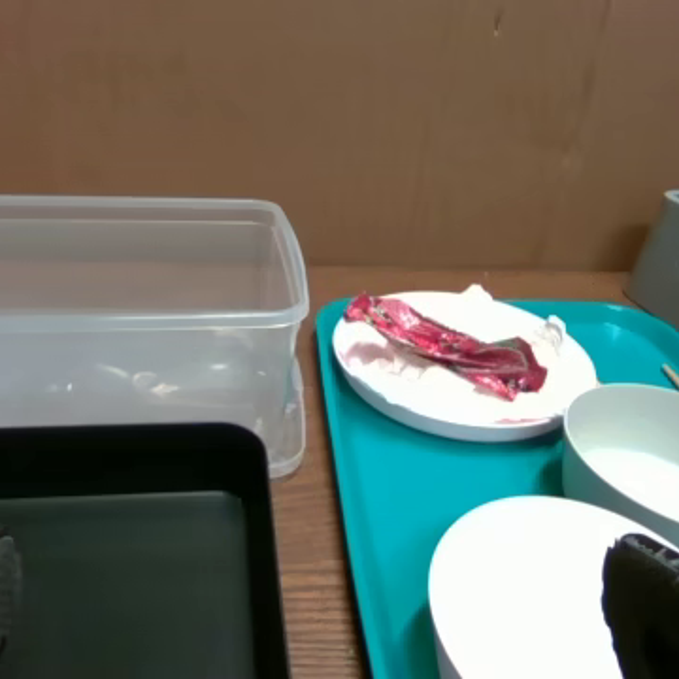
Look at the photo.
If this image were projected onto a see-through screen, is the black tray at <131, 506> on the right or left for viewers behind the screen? Right.
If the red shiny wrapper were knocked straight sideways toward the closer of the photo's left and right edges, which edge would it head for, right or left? Right.
